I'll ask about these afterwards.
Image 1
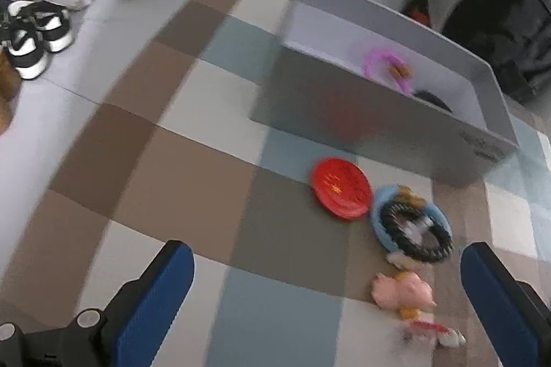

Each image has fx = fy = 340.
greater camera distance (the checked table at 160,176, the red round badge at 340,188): the red round badge
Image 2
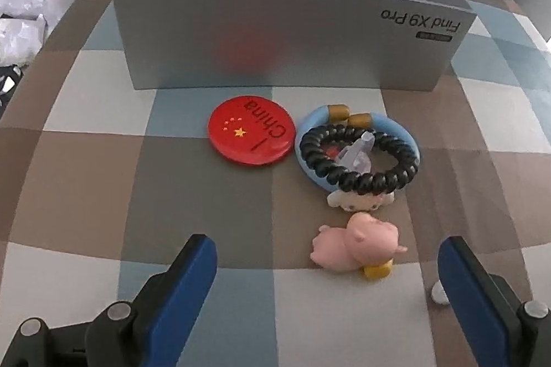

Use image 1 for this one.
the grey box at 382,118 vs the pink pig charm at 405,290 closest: the pink pig charm
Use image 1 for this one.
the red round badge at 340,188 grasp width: 43 mm
